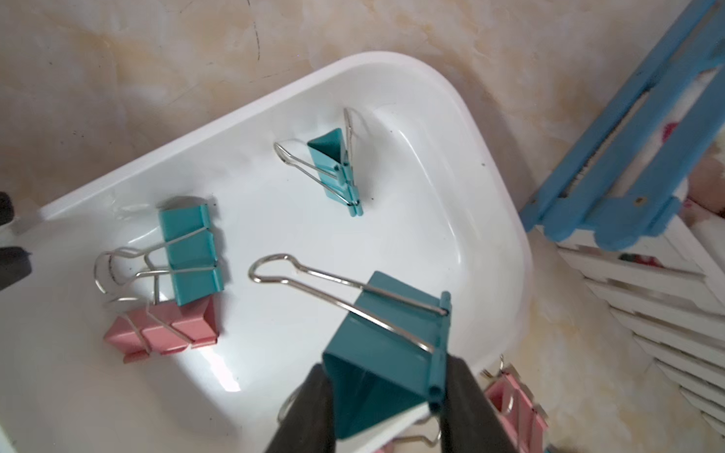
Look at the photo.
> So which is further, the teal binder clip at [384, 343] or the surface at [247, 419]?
The surface at [247, 419].
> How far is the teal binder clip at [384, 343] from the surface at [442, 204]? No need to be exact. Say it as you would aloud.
One hundred forty-eight millimetres.
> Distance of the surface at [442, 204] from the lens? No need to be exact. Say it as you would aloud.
Two hundred twenty-six millimetres.
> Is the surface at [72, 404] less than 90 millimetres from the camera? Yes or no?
No.
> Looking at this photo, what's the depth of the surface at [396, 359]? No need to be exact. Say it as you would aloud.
Ninety millimetres.
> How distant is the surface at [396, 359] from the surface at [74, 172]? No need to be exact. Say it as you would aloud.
Two hundred twenty-five millimetres.
